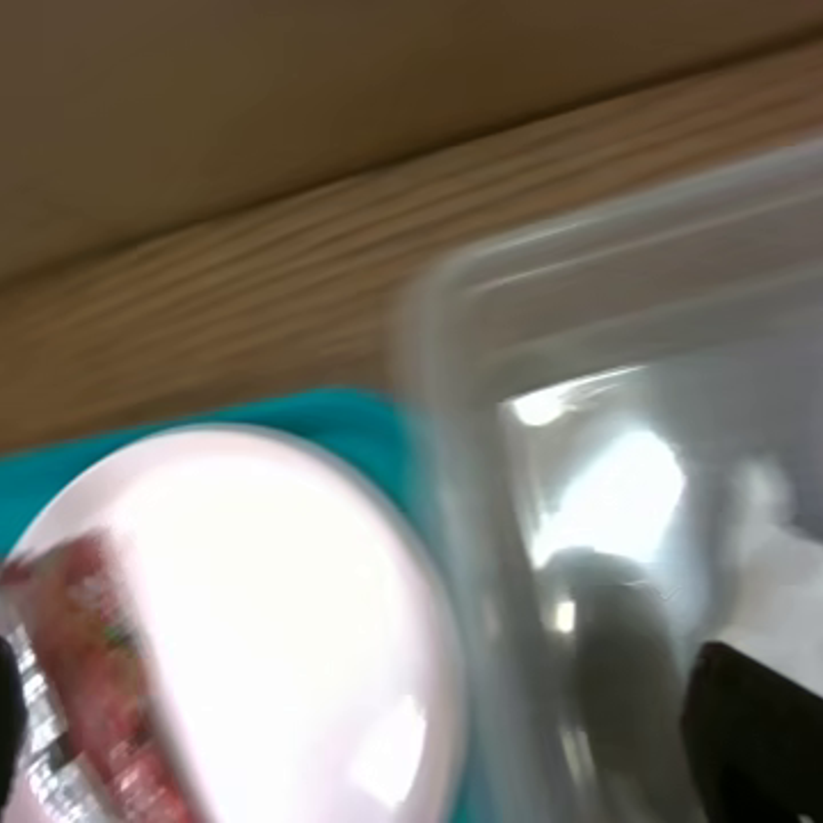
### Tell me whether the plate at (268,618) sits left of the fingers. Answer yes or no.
yes

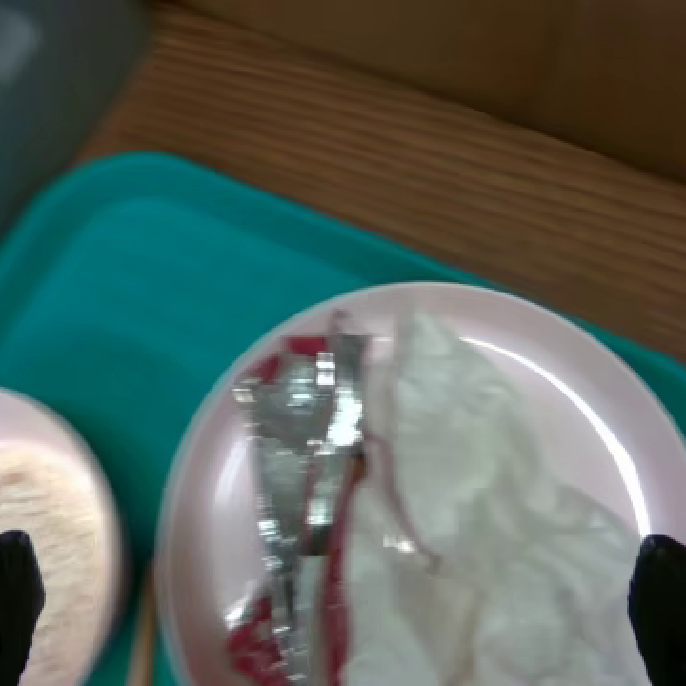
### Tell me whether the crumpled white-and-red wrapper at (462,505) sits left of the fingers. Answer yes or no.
no

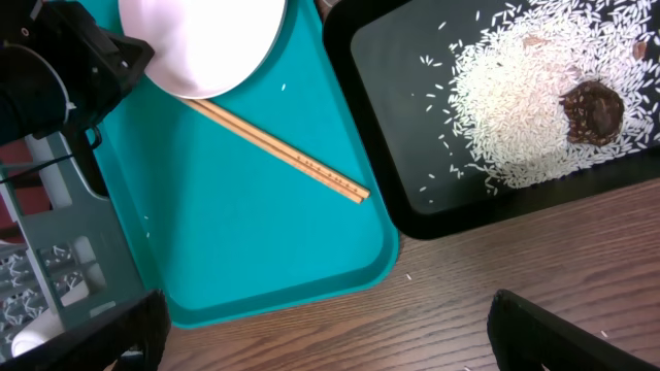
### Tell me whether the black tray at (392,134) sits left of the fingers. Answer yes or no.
no

